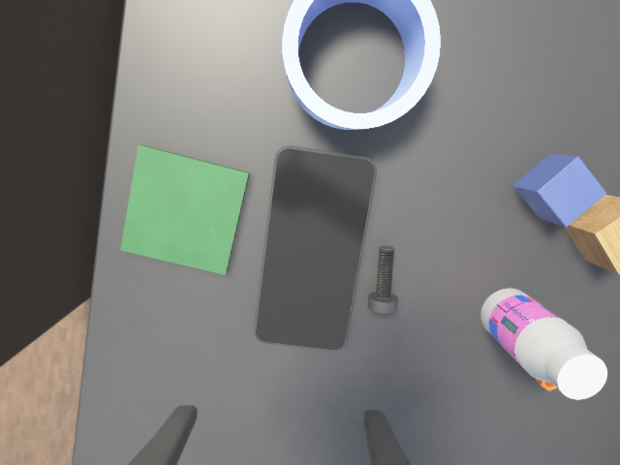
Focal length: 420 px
which farther the bottle at [543, 343] vs the tile at [183, 209]: the tile
farther of pixel [409, 431] and the phone at [313, 247]: pixel [409, 431]
depth to the bolt at [383, 284]: 32 centimeters
the block at [560, 189] depth (from camera): 28 centimeters
distance camera to the cube at [599, 233]: 29 centimeters
